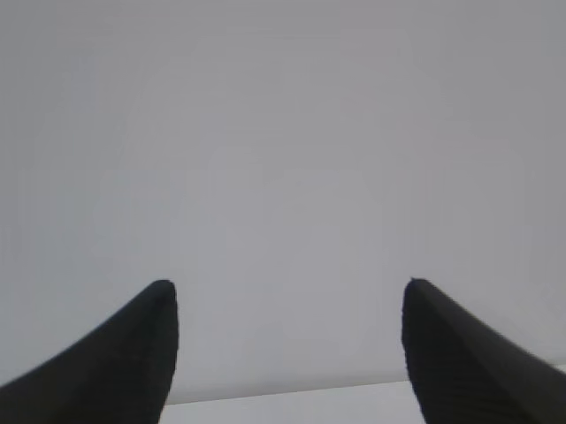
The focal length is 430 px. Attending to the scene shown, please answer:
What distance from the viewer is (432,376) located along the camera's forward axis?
0.305ft

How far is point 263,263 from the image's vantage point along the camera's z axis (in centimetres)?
47.7

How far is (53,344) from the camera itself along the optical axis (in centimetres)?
44.2

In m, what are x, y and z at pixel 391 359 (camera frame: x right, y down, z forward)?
(0.142, 0.213, 0.576)

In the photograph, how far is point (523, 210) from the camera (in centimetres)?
55.2

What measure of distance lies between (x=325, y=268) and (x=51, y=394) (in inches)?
17.52

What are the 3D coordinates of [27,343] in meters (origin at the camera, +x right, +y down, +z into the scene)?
(-0.252, 0.144, 0.433)

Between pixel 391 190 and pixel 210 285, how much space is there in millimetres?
225

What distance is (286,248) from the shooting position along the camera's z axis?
479mm

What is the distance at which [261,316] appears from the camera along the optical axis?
501 millimetres

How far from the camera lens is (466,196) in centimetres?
52.0

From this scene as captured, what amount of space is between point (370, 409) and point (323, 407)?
0.060 metres

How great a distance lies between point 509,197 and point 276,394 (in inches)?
14.94

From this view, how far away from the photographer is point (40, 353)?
0.441m

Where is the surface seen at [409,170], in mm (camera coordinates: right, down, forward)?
(142, -30, 487)

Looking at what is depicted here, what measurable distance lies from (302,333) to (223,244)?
0.160 meters

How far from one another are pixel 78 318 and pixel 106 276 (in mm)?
52

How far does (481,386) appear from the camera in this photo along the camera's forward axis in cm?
7.5
